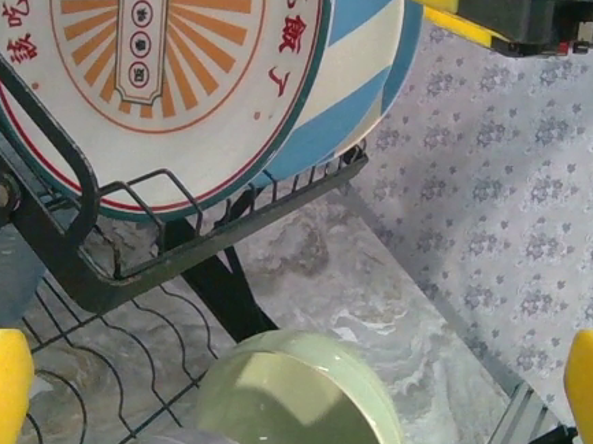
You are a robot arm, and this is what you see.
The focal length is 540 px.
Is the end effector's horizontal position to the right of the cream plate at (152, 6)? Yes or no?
yes
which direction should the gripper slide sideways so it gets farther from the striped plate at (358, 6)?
left
